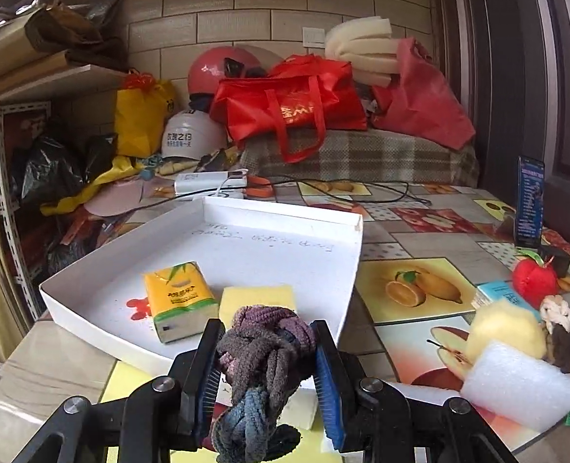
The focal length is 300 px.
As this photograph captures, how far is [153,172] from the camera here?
0.774 m

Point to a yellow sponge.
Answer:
(255, 302)

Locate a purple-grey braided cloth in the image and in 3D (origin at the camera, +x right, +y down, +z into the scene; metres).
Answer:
[259, 377], at (-0.007, 0.045, 0.085)

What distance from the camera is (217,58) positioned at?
0.785 metres

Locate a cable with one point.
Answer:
[366,196]

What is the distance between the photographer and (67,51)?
475mm

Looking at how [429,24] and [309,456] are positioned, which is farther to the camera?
[429,24]

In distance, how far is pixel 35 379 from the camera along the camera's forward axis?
150 mm

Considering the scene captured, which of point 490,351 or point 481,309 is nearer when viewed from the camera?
point 490,351

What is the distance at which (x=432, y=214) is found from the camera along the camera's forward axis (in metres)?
0.547

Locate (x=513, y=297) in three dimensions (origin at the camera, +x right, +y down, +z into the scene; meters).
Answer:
(0.237, 0.061, 0.239)

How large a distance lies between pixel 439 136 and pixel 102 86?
111.8 centimetres

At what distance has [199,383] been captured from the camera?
0.243ft

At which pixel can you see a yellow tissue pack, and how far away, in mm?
(177, 299), 221 mm

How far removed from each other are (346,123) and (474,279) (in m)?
0.595

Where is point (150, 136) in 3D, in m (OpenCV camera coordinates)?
(-0.400, -0.296, 0.815)

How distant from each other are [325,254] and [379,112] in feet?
2.307

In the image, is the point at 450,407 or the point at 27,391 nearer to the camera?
the point at 450,407

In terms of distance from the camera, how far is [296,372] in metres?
0.092

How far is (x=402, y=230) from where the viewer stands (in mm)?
459

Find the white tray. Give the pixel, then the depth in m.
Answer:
(113, 251), 0.293 m

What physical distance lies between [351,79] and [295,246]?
619 millimetres
